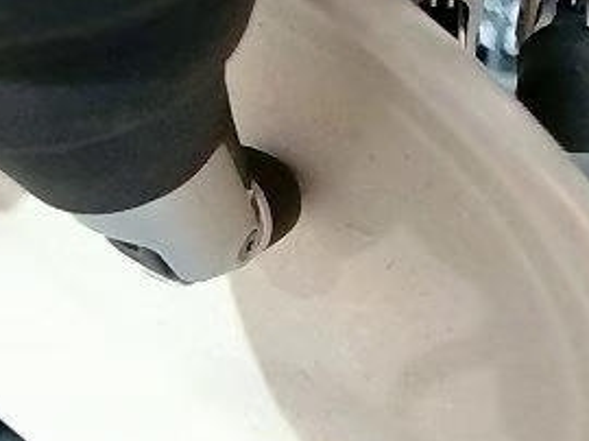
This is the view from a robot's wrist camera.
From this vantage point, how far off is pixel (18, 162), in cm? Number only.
6.9
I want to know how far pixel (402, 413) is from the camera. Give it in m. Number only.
0.146
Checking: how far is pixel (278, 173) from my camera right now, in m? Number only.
0.124
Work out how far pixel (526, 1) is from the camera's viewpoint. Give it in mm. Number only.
121
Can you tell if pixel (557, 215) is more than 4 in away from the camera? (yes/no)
no
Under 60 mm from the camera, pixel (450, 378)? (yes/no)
no
